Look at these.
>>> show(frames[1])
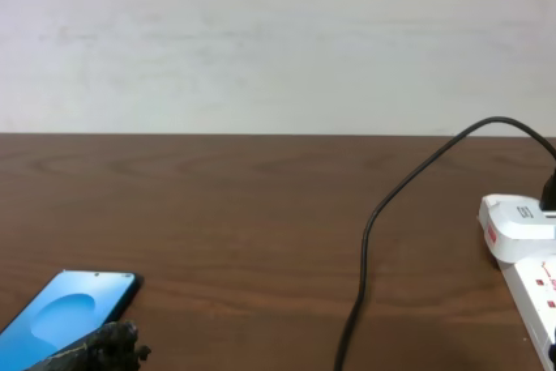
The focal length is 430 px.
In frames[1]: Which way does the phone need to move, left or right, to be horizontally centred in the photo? Right
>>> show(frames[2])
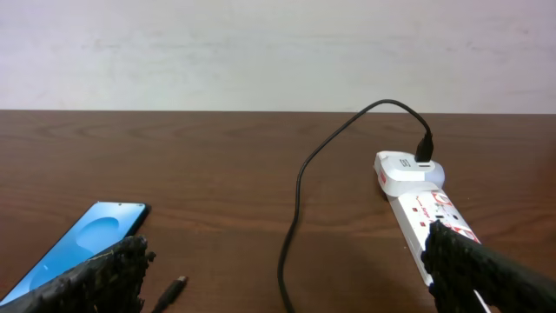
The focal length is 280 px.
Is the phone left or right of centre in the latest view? Left
